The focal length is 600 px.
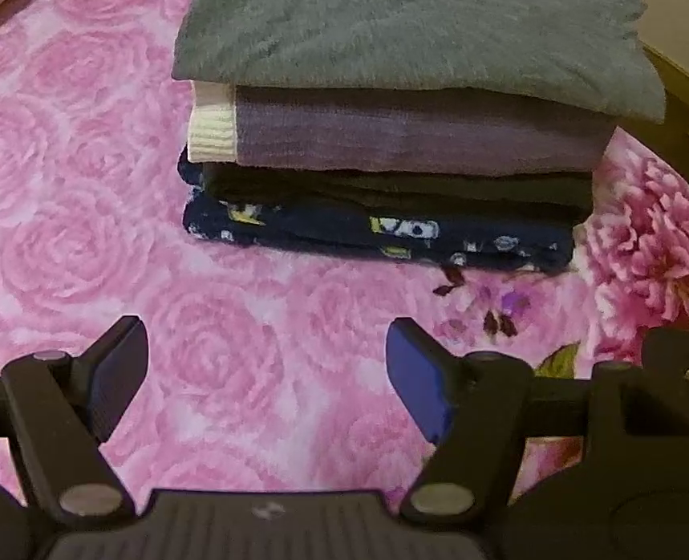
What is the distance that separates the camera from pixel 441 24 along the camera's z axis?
0.350 metres

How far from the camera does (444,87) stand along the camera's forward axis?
13.70 inches

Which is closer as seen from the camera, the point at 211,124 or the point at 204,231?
the point at 211,124

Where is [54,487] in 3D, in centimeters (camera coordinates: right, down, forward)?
(-3.4, 2.6, 6.3)

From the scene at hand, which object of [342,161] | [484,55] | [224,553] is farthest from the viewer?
[342,161]

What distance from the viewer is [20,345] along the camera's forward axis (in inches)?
18.22

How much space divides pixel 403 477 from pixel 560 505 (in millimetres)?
411

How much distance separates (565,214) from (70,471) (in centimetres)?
46.3

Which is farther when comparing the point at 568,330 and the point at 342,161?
the point at 568,330

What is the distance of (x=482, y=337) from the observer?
1.641 ft

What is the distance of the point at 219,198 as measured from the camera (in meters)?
0.474

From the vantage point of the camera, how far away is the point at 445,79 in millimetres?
344

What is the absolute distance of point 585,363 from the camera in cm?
49.4

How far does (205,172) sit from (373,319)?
18.5cm

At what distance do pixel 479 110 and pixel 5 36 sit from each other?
1.847ft

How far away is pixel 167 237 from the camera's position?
1.691 feet

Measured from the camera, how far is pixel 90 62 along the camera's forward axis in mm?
577

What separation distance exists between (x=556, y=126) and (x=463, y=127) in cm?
7.1

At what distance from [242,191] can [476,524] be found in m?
0.427

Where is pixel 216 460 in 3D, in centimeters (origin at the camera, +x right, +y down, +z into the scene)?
(-9.6, 14.4, 44.6)

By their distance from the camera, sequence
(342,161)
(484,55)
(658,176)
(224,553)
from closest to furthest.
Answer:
(224,553) < (484,55) < (342,161) < (658,176)

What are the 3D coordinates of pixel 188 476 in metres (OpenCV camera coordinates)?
(-0.117, 0.157, 0.437)

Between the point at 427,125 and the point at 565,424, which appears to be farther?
the point at 427,125
